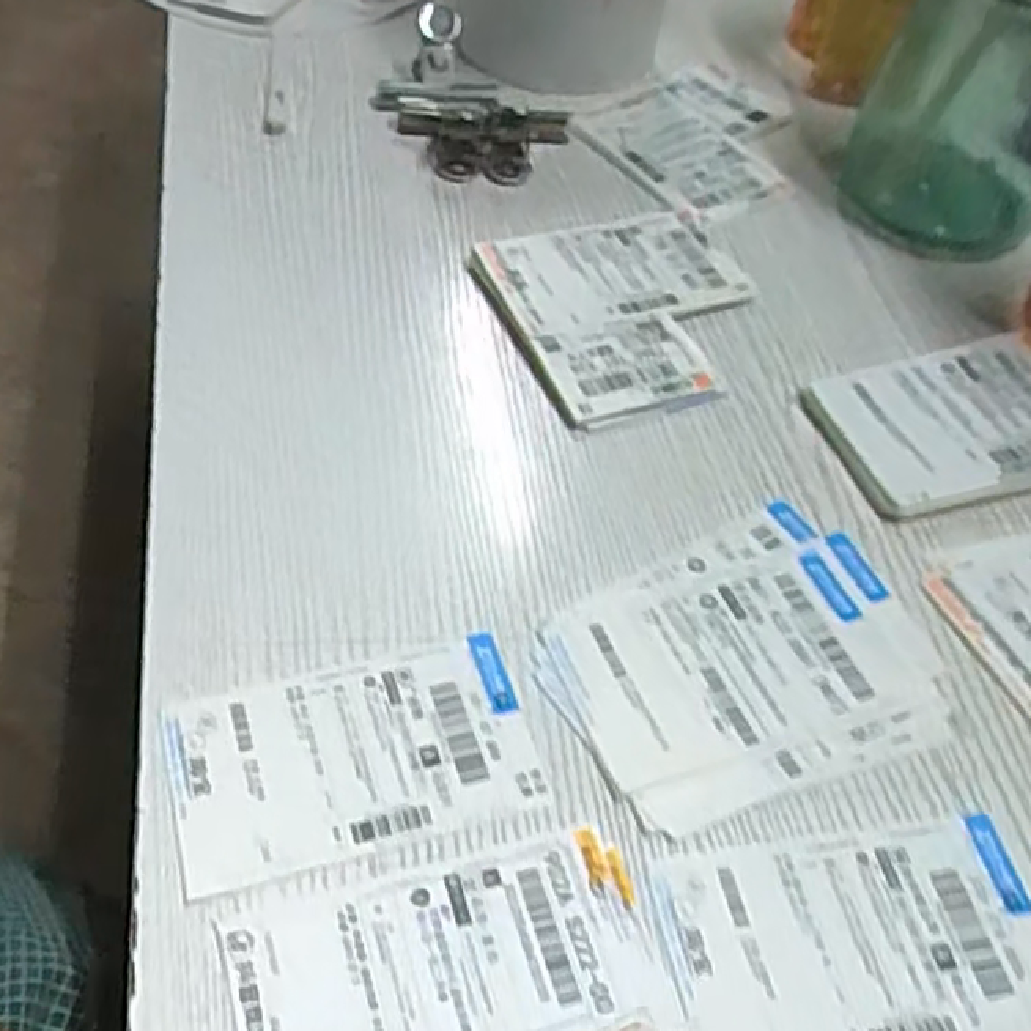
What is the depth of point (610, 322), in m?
0.513
